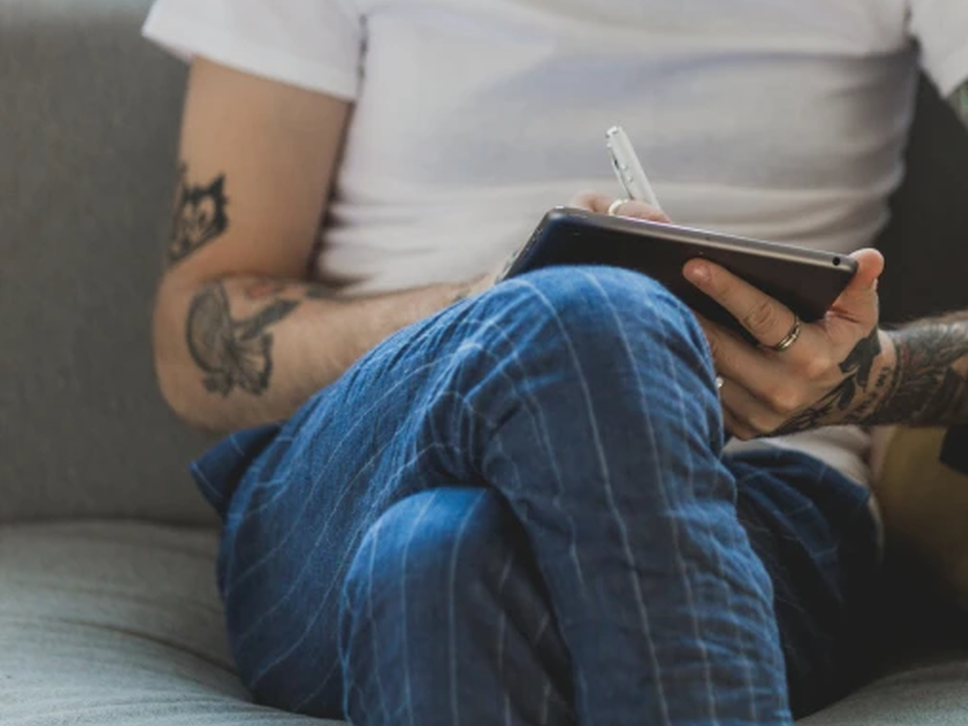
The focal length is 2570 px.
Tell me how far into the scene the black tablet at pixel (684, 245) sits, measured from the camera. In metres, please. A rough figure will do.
1.5m
